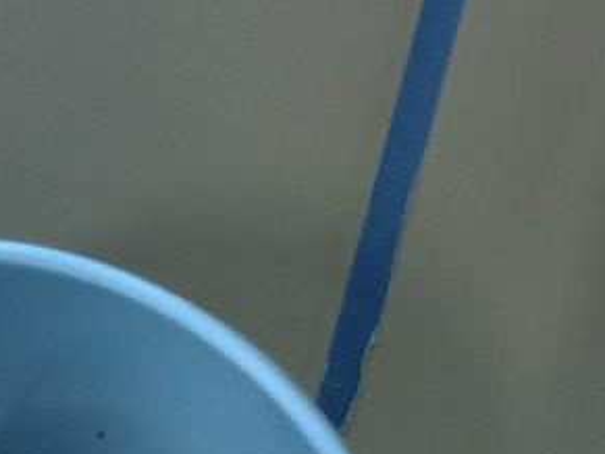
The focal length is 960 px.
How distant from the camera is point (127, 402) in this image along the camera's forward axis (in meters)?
0.17

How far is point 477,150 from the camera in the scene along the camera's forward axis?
23.2cm

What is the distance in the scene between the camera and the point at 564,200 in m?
0.23

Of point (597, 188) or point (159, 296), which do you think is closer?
point (159, 296)

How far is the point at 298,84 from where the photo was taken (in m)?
0.23

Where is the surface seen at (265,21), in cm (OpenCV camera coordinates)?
(-0.9, -4.7, 22.9)

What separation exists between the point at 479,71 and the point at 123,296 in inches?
4.63

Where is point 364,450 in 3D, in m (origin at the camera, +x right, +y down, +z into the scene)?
(0.015, 0.053, 0.224)

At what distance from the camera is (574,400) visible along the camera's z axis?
0.23 m

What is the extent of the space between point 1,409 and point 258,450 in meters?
0.05

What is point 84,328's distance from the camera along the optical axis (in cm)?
16.2

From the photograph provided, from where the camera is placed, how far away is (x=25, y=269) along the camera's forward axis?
153 mm

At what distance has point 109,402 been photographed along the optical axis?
17.4 cm

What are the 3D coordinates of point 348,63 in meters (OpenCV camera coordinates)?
(0.011, -0.038, 0.230)

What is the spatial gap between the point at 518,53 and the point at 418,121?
0.03m

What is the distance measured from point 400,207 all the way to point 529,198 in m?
0.03

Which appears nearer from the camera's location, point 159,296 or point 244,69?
point 159,296

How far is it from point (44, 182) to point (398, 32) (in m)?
0.09

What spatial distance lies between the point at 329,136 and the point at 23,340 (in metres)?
0.09

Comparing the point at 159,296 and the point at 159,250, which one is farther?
the point at 159,250

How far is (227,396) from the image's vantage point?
0.17 meters
